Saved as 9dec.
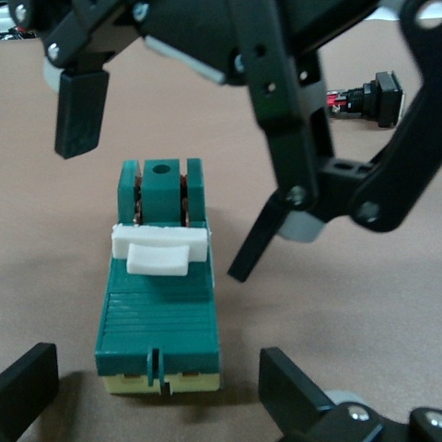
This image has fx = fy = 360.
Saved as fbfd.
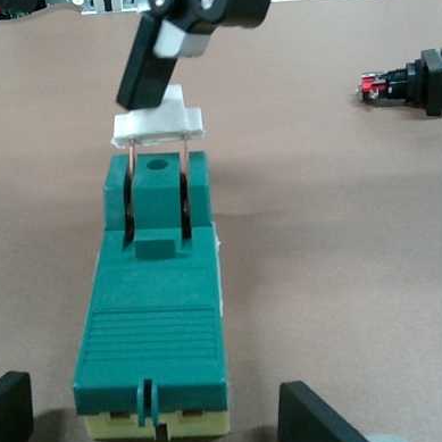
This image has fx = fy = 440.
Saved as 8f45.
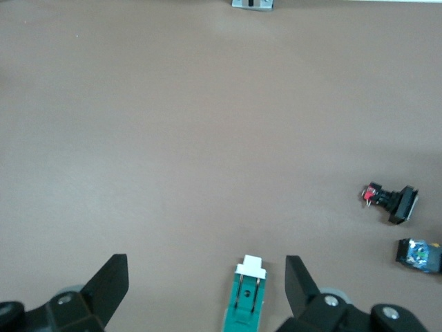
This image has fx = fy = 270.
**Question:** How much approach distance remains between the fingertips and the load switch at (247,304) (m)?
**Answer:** Approximately 0.165 m

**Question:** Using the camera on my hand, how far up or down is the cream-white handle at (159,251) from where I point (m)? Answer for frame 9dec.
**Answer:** 0.054 m up

